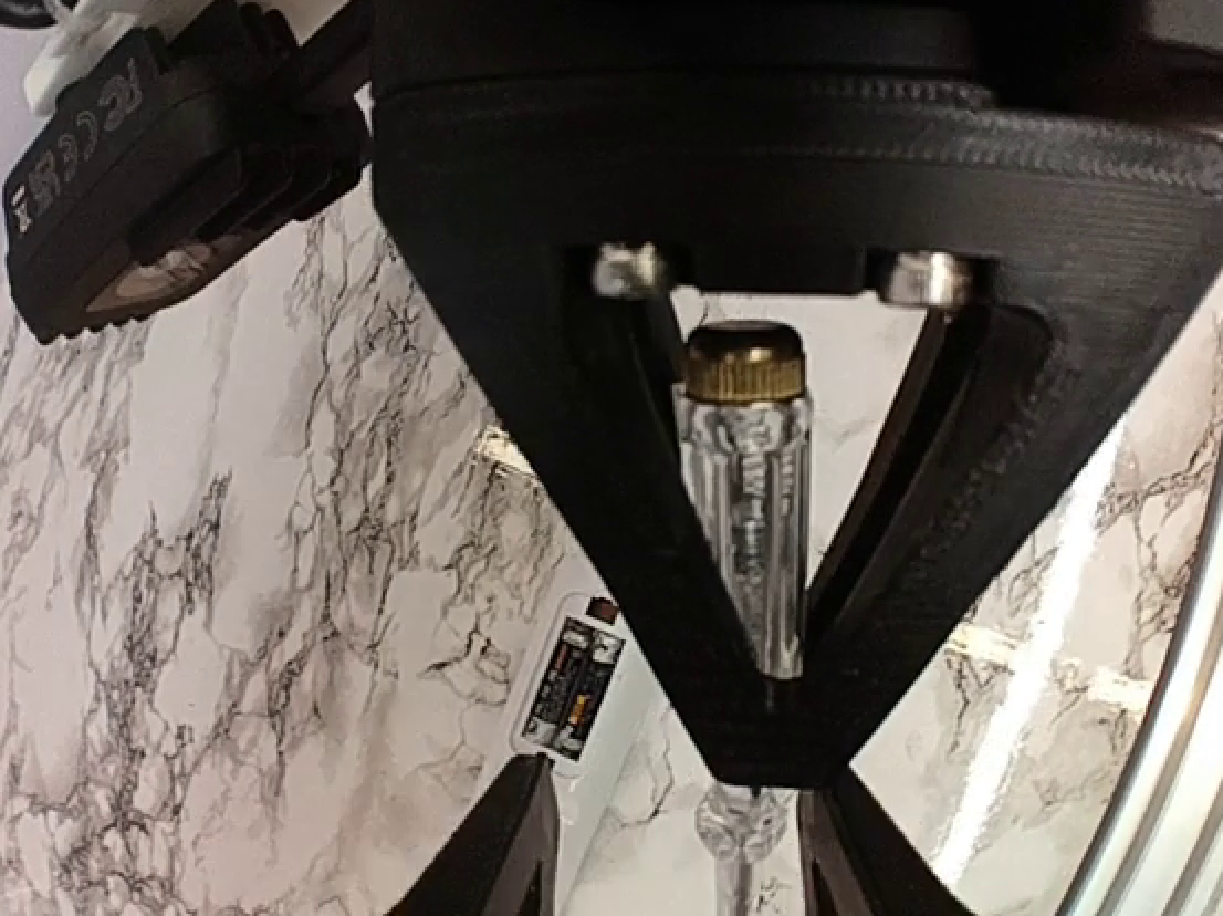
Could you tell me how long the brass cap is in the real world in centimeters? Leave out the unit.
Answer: 1.2
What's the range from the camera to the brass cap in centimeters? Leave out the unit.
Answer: 7.2
